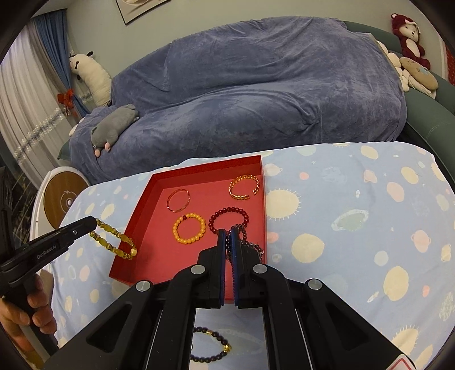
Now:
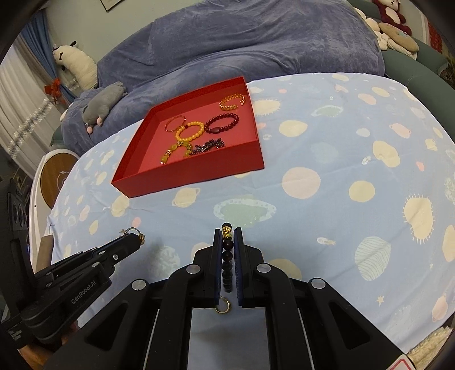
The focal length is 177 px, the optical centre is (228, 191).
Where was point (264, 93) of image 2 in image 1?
[282, 176]
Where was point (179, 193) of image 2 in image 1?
hidden
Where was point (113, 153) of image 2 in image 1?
[113, 209]
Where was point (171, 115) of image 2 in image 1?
[175, 185]
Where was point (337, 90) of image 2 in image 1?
[366, 180]
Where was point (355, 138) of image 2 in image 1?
[371, 266]
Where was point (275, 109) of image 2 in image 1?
[291, 211]
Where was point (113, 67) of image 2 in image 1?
[127, 87]
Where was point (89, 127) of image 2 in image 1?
[96, 149]
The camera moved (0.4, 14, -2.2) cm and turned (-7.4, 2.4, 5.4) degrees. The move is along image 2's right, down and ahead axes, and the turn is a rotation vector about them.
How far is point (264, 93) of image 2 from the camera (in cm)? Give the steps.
Same point in image 1: (282, 176)
Lens distortion: too large to triangulate
Estimated depth ≈ 34.4 cm
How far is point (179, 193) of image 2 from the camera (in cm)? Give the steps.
Same point in image 1: hidden, so can't triangulate
Estimated depth ≈ 24.8 cm
